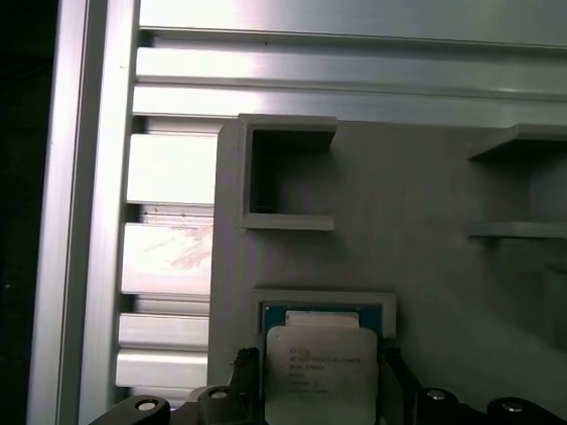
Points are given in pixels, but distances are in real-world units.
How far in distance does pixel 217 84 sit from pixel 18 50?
1114 millimetres

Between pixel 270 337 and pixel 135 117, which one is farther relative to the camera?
pixel 135 117

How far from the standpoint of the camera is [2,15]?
1.02m

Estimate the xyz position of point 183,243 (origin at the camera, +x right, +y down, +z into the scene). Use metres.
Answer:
(-0.043, 0.013, 0.176)

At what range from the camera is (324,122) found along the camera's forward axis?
0.430 ft

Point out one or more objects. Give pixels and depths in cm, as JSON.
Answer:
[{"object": "cpu", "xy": [321, 374], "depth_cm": 14.9}, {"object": "fixture", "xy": [426, 242], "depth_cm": 16.6}]

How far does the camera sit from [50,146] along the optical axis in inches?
6.96

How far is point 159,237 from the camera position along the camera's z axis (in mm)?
176

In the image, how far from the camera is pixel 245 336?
0.17 meters

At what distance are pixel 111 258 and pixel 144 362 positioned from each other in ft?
0.15

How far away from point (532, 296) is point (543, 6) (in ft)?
0.43

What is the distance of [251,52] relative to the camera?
0.589 feet

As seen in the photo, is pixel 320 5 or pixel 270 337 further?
pixel 320 5

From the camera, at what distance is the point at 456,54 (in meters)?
0.18

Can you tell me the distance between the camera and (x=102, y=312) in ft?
0.57

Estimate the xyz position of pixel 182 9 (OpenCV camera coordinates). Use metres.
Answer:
(-0.045, -0.092, 0.179)

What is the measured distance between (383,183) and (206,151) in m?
0.08
